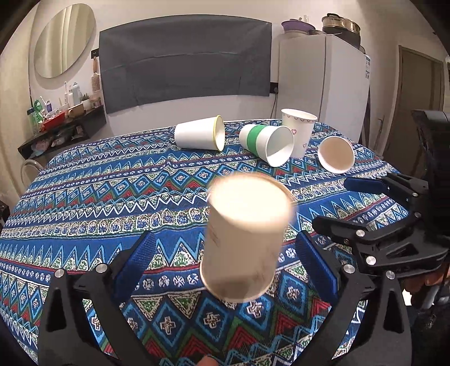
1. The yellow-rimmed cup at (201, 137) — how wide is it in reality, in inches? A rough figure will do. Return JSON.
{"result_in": 2}
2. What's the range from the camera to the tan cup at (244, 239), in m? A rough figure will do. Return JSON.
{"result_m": 0.09}
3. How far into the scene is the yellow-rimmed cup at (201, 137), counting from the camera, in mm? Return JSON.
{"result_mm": 313}
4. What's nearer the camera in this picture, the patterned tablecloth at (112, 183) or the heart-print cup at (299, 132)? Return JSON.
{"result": "patterned tablecloth"}
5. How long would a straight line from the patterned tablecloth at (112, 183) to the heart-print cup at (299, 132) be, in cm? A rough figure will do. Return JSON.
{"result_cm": 35}
